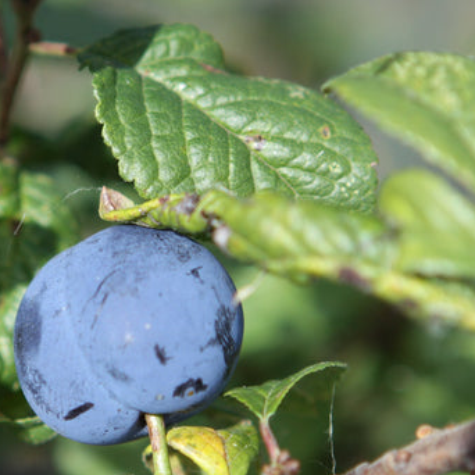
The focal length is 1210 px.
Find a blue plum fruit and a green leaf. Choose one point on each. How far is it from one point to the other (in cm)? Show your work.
Blue plum fruit: at (125, 334), depth ≈ 11.0 cm
Green leaf: at (221, 124), depth ≈ 12.6 cm
Difference in the image plane ≈ 2.4 cm
Depth difference = 12.6 − 11.0 = 1.6 cm
Distance = √(difference in the image plane² + depth difference²) = √(2.4² + 1.6²) = 2.9 cm
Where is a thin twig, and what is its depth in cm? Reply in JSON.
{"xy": [15, 56], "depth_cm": 15.4}
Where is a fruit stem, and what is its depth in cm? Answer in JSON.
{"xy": [160, 453], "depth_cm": 11.6}
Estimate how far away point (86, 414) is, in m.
0.116
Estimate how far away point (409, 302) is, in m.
0.094
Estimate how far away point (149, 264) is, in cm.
11.1
